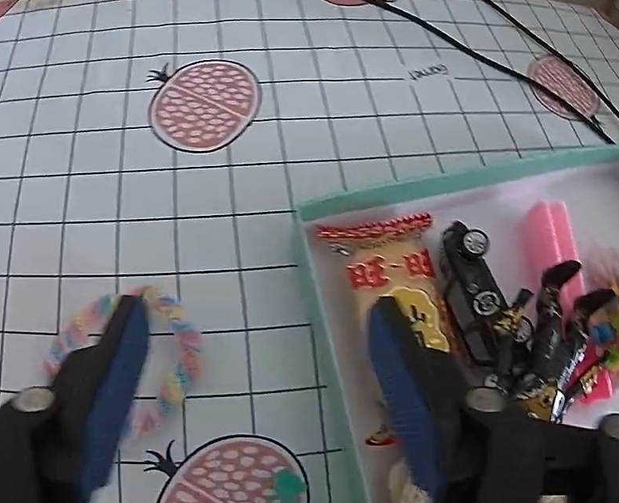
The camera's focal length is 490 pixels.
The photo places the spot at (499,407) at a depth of 8 centimetres.
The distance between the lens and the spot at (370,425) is 19 centimetres.
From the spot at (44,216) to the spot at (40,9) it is 18 centimetres.
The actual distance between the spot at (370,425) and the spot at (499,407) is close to 12 centimetres.
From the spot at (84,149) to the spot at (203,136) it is 7 centimetres.
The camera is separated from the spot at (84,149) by 24 centimetres.
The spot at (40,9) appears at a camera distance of 28 centimetres.
